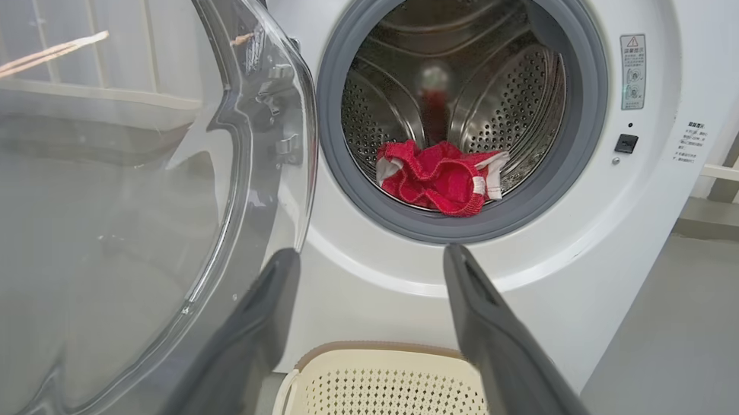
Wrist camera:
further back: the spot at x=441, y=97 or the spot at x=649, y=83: The spot at x=441, y=97.
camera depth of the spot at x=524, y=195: 454mm.
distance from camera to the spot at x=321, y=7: 357mm.
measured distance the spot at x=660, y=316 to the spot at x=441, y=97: 718mm.
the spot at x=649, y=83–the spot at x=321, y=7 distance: 347mm.
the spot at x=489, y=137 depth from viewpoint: 718mm.
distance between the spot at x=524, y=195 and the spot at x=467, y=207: 73mm.
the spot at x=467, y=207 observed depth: 489mm.
